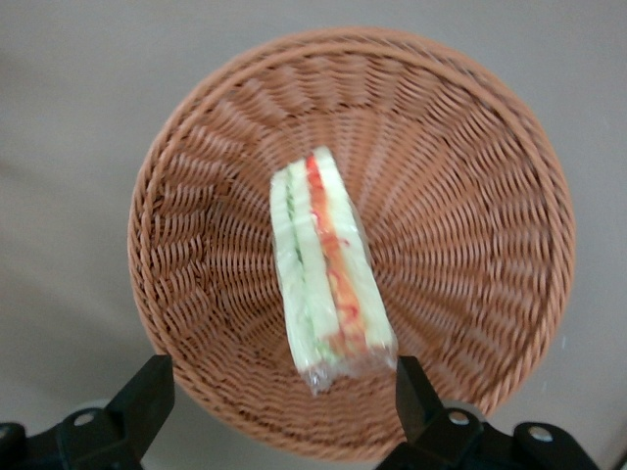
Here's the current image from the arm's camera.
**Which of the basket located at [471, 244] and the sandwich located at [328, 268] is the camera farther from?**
the basket

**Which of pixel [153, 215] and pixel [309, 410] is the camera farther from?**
pixel [309, 410]

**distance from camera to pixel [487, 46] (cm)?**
26.6 cm

